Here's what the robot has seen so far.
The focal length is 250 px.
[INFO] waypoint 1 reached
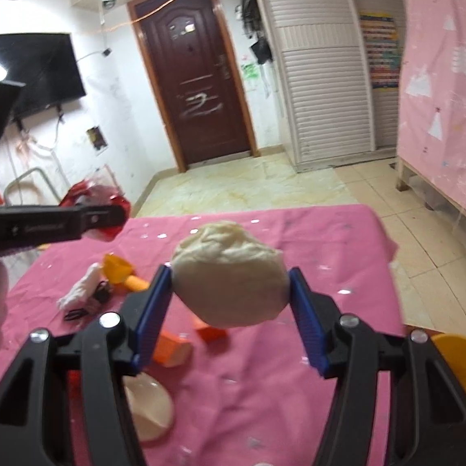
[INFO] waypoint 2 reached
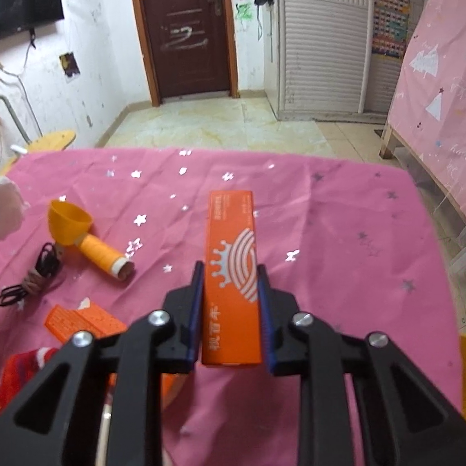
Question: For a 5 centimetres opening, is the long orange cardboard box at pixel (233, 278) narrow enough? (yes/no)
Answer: yes

